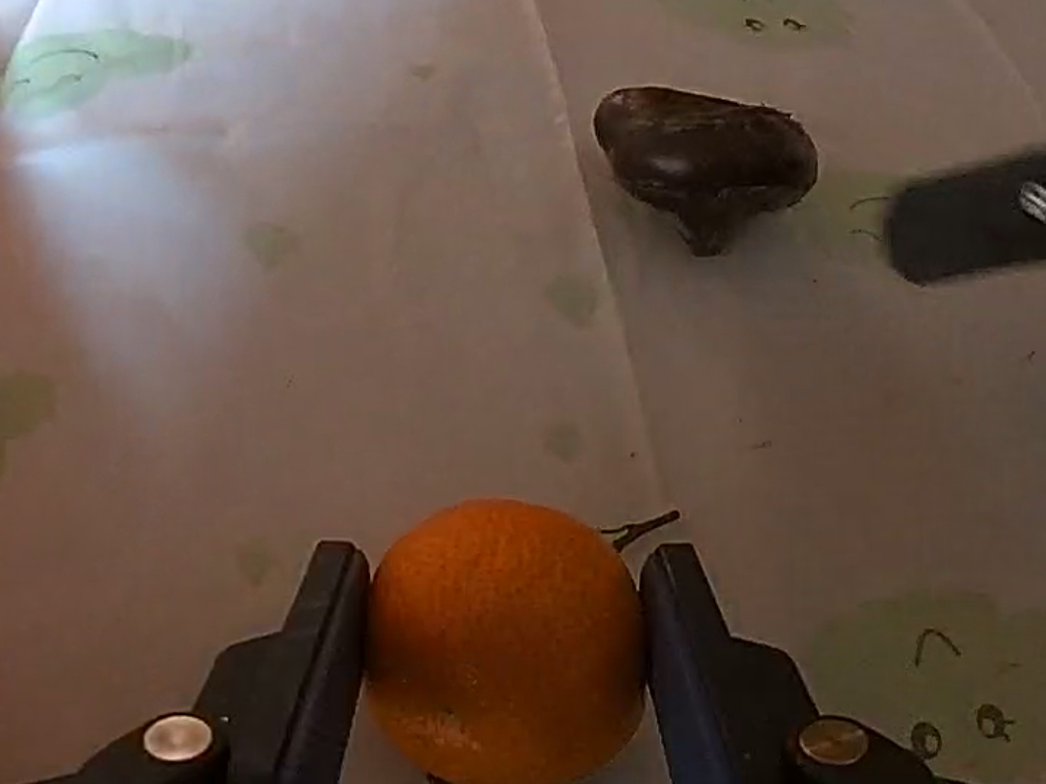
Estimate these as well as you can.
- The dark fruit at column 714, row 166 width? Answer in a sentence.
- The span of the dark fruit at column 714, row 166 from edge to edge is 4.0 cm.
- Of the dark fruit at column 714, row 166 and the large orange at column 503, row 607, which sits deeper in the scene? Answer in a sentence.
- Checking the dark fruit at column 714, row 166 against the large orange at column 503, row 607, the farther from the camera turns out to be the dark fruit.
